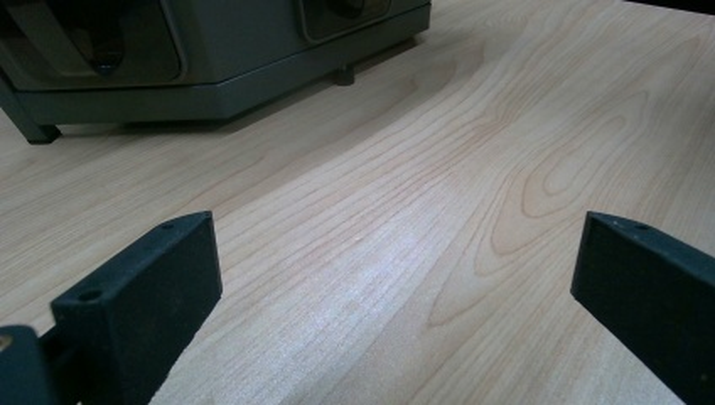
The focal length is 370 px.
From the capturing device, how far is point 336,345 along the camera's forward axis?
0.085 meters

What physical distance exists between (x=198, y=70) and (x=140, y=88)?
0.079 ft

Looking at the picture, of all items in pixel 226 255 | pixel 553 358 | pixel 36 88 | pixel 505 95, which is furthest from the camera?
pixel 505 95

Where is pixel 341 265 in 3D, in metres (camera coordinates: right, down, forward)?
(-0.004, 0.017, 0.102)

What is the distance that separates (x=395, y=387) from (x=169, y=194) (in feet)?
0.310

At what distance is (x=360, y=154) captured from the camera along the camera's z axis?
140 millimetres

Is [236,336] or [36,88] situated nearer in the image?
[236,336]

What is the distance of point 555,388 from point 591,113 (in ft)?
0.433

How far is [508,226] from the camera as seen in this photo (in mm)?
113

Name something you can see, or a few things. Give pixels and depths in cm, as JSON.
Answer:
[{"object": "counter", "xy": [405, 220], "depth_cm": 11.4}]

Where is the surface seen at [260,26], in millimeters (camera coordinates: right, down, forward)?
(-37, -67, 138)

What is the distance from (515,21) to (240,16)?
0.656 ft

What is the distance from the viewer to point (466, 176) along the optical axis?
0.429 feet

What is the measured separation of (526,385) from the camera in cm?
7.9

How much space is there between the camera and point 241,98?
144mm

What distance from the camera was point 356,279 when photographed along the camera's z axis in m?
0.098

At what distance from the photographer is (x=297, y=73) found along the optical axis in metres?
0.162
